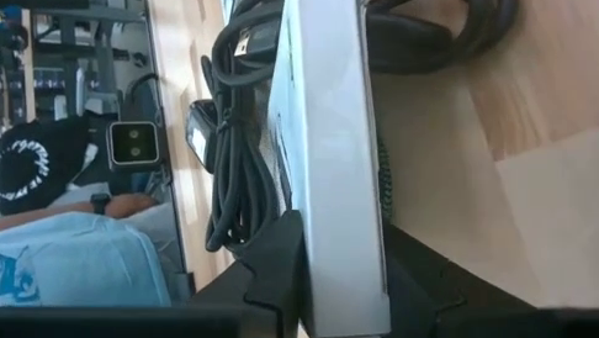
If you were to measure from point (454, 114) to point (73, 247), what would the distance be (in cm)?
68.4

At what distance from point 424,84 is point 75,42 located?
419.1cm

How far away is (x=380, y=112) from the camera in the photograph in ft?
0.511

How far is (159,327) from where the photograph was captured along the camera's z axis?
36 mm

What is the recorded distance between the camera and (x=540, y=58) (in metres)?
0.106

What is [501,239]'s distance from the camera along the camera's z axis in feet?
0.394

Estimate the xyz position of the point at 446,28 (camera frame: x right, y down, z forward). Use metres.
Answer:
(0.041, -0.039, 0.111)

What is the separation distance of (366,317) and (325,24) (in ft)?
0.212

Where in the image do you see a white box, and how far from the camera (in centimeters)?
(335, 128), 8.8 centimeters

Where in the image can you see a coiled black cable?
[236, 143]

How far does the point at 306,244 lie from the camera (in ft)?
0.276

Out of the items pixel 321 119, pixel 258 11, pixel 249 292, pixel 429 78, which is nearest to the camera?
pixel 249 292

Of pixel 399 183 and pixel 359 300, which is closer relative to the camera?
pixel 359 300

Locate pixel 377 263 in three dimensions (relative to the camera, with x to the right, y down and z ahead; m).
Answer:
(0.016, 0.019, 0.082)

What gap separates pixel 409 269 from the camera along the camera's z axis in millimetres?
73

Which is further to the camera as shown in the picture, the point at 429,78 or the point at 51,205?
the point at 51,205

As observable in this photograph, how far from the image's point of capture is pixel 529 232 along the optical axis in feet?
0.371

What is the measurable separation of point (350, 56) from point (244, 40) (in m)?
0.091

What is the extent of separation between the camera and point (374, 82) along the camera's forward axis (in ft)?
0.515
